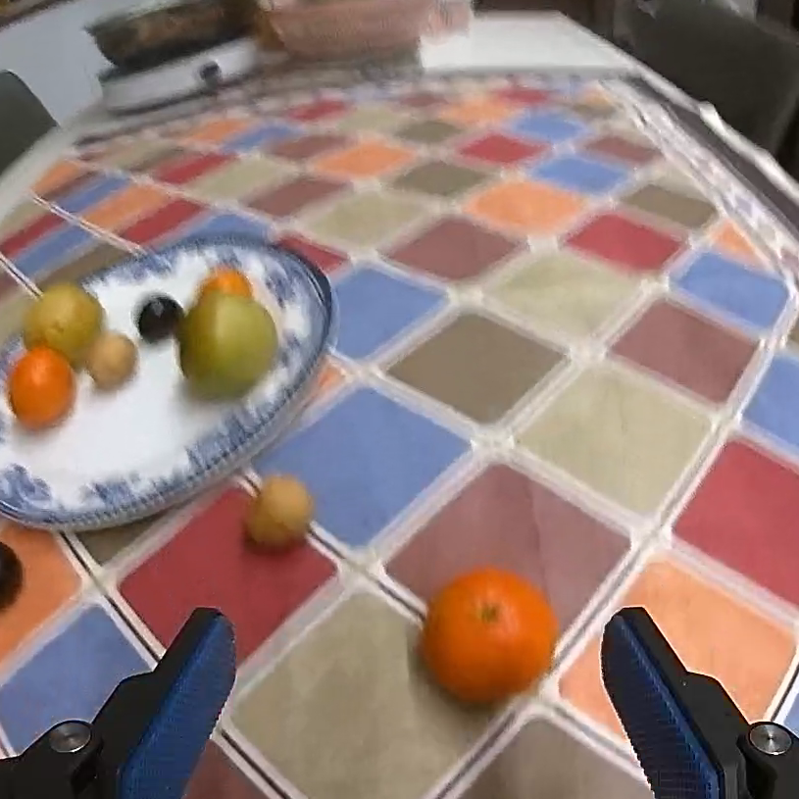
Width-wise, the tangerine located at 488,634 comes in at 4.0cm.
Seen from the camera, of the blue-and-white plate located at 134,449 and the tangerine located at 488,634 the further one is the blue-and-white plate.
